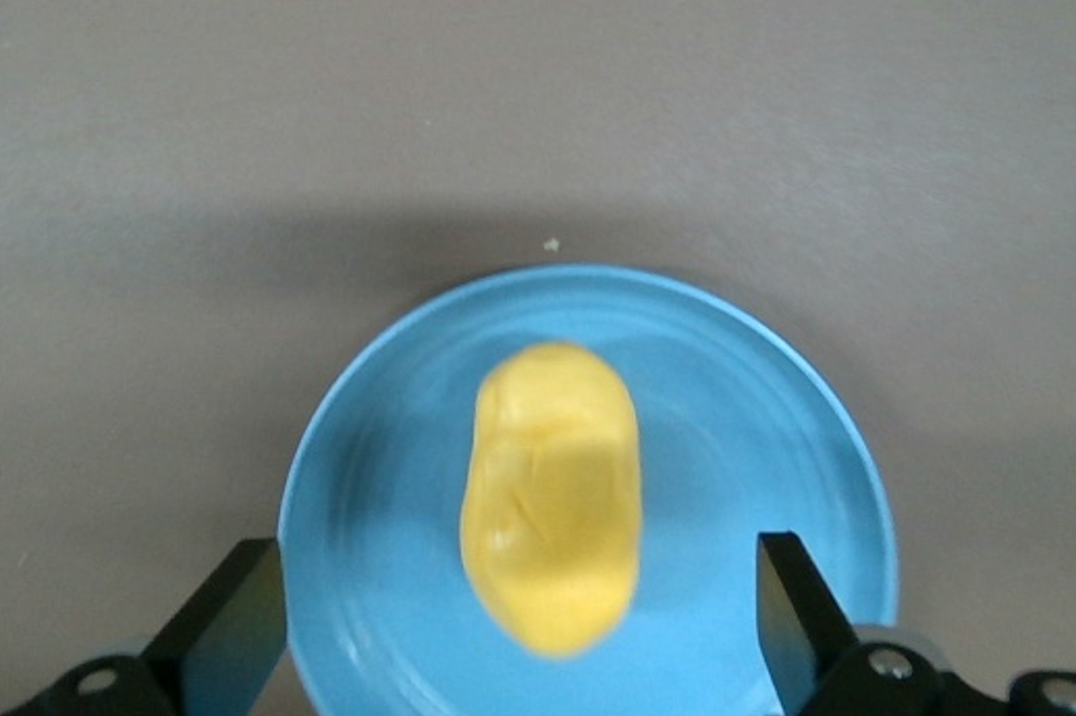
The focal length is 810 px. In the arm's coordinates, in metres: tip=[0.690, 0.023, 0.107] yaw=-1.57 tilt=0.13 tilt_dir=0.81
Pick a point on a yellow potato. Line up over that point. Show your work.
Yellow potato: pixel (553, 501)
Going straight down, the gripper lands at: (553, 467)
Offset right in the image ≈ 0.000 m
Offset up in the image ≈ -0.010 m
Image right, in the arm's axes = (cos(yaw), sin(yaw)) = (cos(-1.57), sin(-1.57)) = (0.001, -1.000)
Image up, in the arm's axes = (-sin(yaw), cos(yaw)) = (1.000, 0.001)
Move = offset right × image right + offset up × image up = 0.000 × (0.001, -1.000) + (-0.010) × (1.000, 0.001) = (-0.010, 0.000) m
Goal = tip + move = (0.690, 0.023) + (-0.010, 0.000) = (0.680, 0.023) m
Length of the move = √((-0.010)² + 0.000²) = 0.010 m
Lined up already (within 0.02 m)? 0.010 < 0.02, so yes
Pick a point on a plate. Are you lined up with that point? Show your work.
Plate: pixel (750, 445)
Going straight down, the gripper lands at: (553, 467)
Offset right in the image ≈ 0.060 m
Offset up in the image ≈ -0.005 m (measured in the arm's xy plane; from this camera angle, the point appears above the landing spot)
Image right, in the arm's axes = (cos(yaw), sin(yaw)) = (cos(-1.57), sin(-1.57)) = (0.001, -1.000)
Image up, in the arm's axes = (-sin(yaw), cos(yaw)) = (1.000, 0.001)
Move = offset right × image right + offset up × image up = 0.060 × (0.001, -1.000) + (-0.005) × (1.000, 0.001) = (-0.005, -0.060) m
Goal = tip + move = (0.690, 0.023) + (-0.005, -0.060) = (0.685, -0.037) m
Length of the move = √((-0.005)² + (-0.060)²) = 0.060 m
Lined up (within 0.02 m)? 0.060 ≥ 0.02, so no
